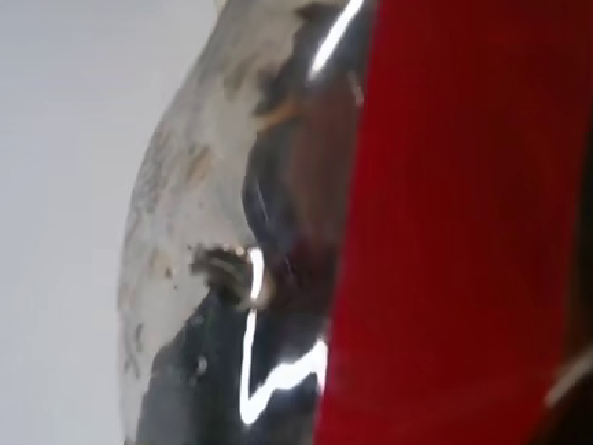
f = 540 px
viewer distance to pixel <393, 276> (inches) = 3.7
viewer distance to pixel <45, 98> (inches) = 22.8
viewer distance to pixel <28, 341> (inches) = 17.4
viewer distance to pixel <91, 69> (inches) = 24.5
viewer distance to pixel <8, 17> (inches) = 24.6
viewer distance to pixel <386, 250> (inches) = 4.0
